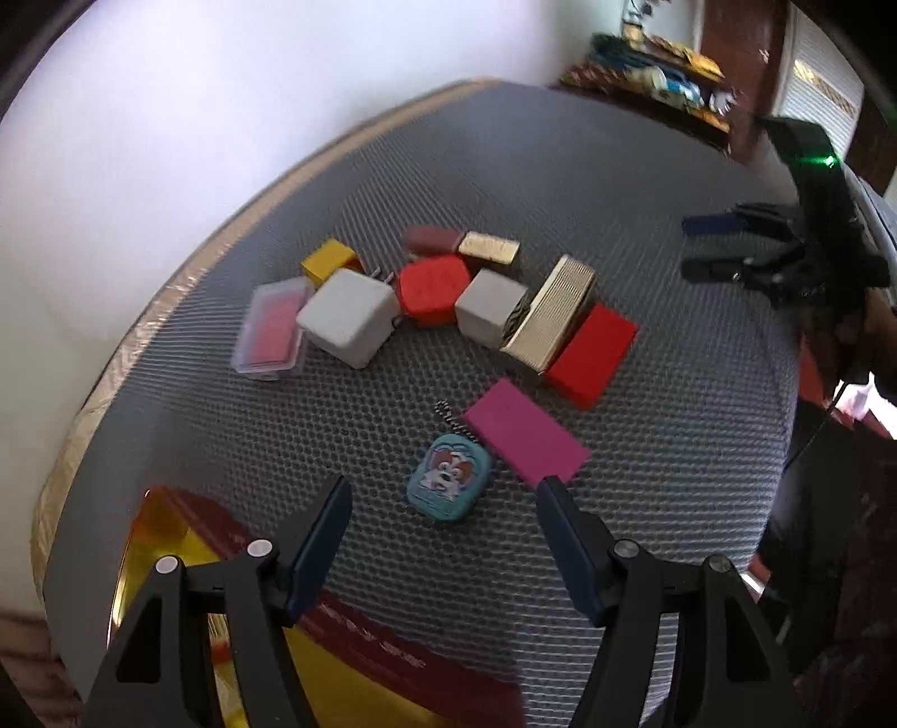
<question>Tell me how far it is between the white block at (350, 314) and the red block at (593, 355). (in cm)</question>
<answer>14.1</answer>
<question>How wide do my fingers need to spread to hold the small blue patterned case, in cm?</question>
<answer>3.2</answer>
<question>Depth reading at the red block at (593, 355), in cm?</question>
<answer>17.9</answer>
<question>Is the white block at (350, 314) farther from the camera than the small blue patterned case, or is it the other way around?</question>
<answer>white block</answer>
